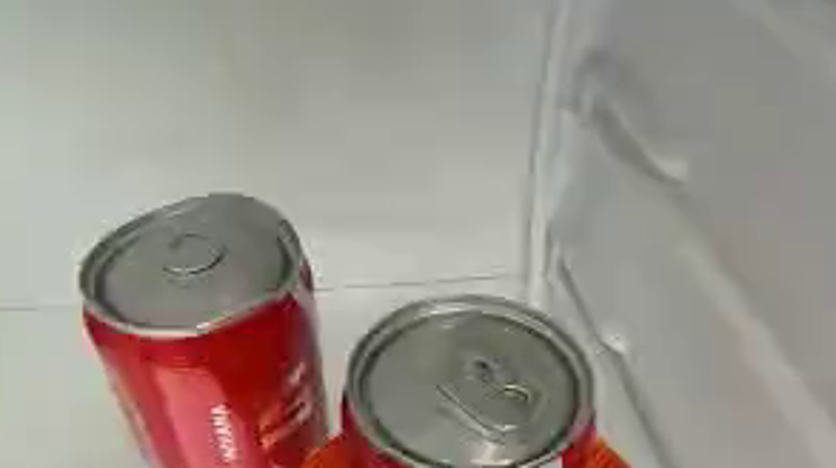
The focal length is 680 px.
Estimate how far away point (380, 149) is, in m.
0.31
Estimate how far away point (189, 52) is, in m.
0.26
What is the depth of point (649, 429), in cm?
26.9
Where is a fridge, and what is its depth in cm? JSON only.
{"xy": [831, 12], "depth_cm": 16.3}
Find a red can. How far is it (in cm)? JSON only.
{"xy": [198, 303], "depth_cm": 15.8}
